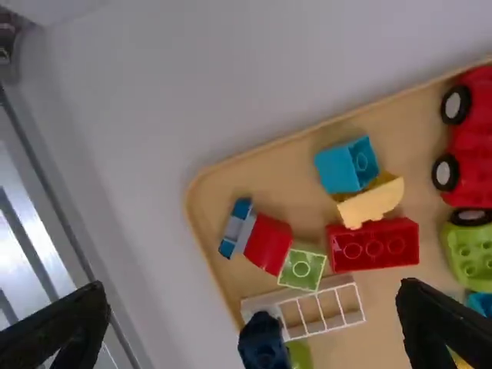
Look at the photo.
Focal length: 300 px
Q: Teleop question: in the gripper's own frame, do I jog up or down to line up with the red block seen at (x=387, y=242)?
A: Down.
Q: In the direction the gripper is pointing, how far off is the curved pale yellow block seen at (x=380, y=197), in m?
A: 0.116 metres.
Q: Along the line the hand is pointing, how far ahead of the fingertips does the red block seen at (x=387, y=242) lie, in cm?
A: 11.8 centimetres.
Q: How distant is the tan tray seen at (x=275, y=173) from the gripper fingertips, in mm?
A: 156 millimetres.
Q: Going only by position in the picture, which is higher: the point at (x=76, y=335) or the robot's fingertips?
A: The robot's fingertips.
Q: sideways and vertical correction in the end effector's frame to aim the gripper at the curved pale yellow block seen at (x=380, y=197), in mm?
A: Right 89 millimetres, down 27 millimetres.
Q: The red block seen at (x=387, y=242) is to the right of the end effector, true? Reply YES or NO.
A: YES.
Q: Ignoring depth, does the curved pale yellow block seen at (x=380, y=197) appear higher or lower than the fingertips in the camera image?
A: Higher.
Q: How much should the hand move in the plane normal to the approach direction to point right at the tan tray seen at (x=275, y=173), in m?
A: Right 0.018 metres, down 0.024 metres.
